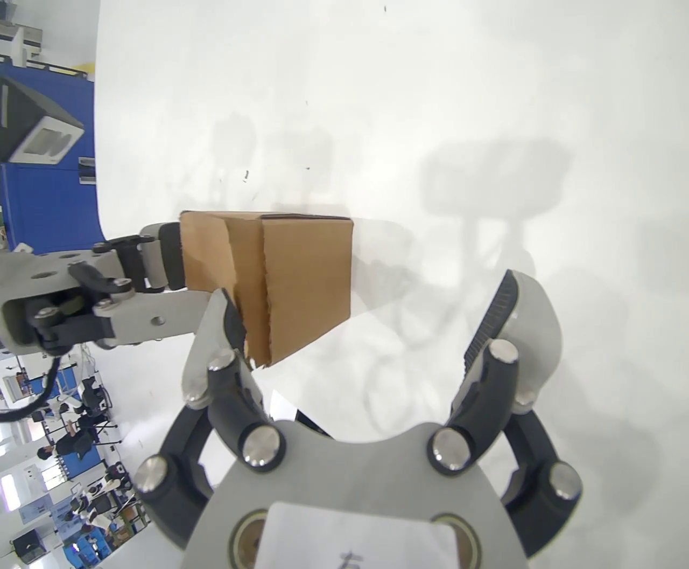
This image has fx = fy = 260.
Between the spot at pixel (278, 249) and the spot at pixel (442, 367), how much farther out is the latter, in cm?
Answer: Roughly 3.9 centimetres farther from the camera.
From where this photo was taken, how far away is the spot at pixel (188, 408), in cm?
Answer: 7.6 centimetres or so.
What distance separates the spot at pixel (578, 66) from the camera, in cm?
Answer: It's about 11.1 centimetres away.
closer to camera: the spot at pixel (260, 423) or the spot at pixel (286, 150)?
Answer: It's the spot at pixel (260, 423).
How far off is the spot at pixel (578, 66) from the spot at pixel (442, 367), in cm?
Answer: About 17.7 centimetres, straight-line.
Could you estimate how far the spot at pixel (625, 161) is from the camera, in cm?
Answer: Maybe 10.9 centimetres.
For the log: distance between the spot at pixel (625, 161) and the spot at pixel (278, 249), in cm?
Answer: I'd say 16.7 centimetres.
